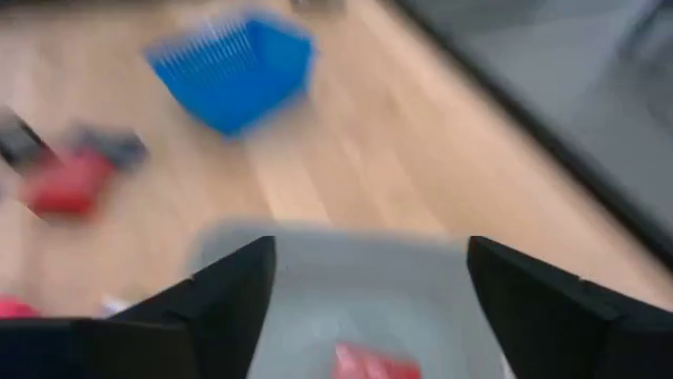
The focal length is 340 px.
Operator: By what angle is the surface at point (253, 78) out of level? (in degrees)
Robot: 2 deg.
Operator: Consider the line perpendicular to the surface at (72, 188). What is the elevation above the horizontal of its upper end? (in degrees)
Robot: 85 deg.
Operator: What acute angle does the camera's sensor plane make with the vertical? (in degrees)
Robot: 52 deg.
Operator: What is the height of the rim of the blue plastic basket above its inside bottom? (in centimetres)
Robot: 6 cm.
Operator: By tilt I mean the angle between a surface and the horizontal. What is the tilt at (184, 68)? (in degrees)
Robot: 82 deg.
